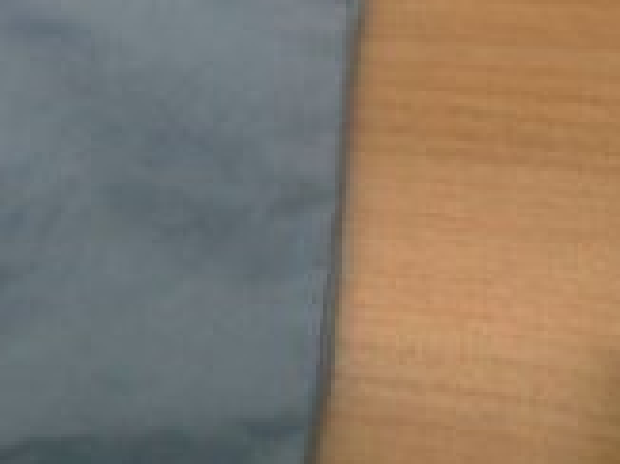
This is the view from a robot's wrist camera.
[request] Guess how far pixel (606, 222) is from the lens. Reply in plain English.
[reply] I'd say 0.122 m.
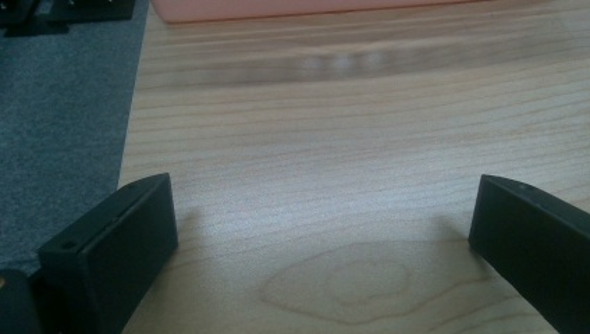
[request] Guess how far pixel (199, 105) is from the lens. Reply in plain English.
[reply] I'd say 0.121 m.
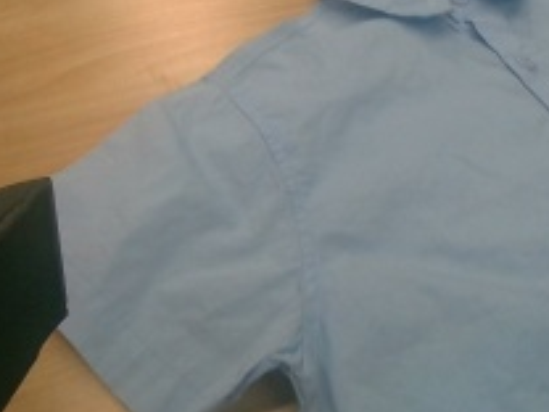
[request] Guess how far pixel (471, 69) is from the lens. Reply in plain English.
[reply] I'd say 0.320 m.
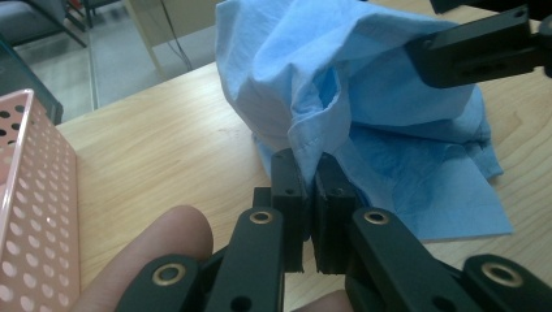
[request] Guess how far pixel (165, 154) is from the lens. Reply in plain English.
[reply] I'd say 0.309 m.
